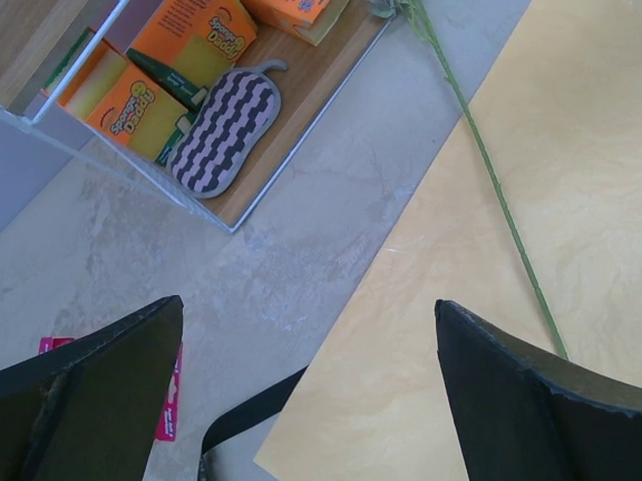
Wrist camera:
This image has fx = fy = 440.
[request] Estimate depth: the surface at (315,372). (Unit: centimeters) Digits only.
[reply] 40.4
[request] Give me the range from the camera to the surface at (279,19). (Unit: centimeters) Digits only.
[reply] 47.1
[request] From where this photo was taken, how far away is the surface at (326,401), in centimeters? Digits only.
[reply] 39.5
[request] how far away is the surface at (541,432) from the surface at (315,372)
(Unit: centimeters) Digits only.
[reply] 34.3
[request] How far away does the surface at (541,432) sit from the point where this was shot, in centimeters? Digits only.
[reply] 7.5
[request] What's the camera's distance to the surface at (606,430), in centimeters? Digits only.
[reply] 5.7
